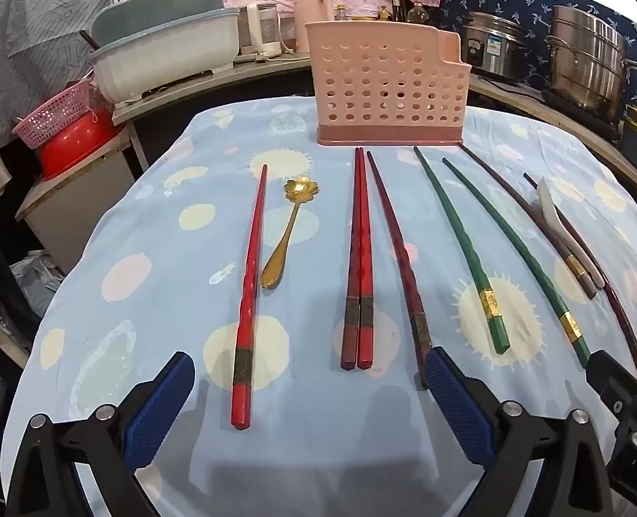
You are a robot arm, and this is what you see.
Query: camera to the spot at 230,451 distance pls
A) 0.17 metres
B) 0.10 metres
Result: B
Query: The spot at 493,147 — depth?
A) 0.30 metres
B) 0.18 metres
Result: A
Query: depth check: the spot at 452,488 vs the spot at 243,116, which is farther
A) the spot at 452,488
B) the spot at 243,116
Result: B
